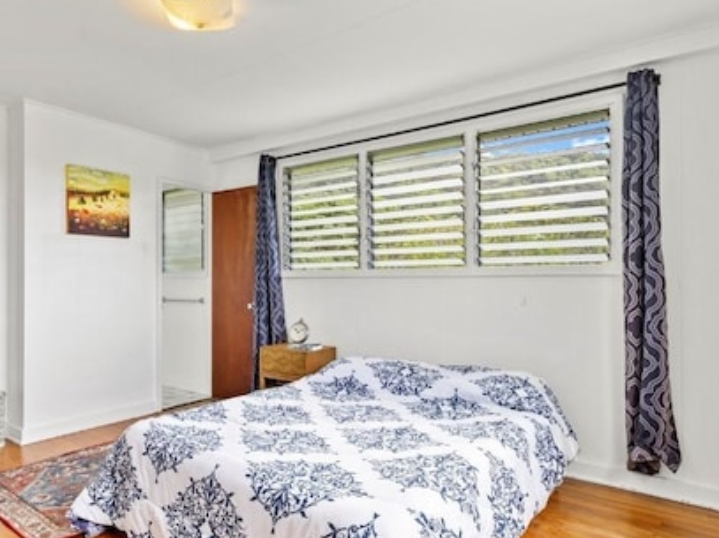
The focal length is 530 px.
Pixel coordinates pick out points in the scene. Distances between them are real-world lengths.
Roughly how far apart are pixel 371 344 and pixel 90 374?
2.24 metres

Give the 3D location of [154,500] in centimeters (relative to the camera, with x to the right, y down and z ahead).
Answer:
(-86, 97, 208)

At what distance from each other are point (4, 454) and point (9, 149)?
85.8 inches

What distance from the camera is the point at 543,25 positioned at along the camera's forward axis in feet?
9.27

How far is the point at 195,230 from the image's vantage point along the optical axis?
17.2ft

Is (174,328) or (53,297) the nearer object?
(53,297)

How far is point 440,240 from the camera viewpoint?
384cm

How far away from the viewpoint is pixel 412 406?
2984 mm

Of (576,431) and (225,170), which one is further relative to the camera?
(225,170)

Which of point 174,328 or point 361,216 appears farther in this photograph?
point 174,328

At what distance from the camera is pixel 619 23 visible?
2874 millimetres

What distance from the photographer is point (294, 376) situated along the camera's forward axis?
404 centimetres

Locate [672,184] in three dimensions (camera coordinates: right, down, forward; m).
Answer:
(1.66, -0.45, 3.15)

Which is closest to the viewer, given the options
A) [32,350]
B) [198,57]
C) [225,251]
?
[198,57]

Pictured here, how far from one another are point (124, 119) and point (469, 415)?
3.31m

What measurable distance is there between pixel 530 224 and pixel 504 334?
71 cm

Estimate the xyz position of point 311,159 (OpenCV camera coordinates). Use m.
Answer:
(-0.42, -0.92, 4.45)

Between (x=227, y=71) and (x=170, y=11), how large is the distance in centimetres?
101

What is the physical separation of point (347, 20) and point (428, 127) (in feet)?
4.56

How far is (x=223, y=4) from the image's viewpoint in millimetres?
2234

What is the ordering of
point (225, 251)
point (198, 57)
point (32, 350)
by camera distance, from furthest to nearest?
point (225, 251)
point (32, 350)
point (198, 57)

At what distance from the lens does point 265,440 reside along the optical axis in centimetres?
222

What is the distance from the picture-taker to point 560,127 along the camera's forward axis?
3.49 m
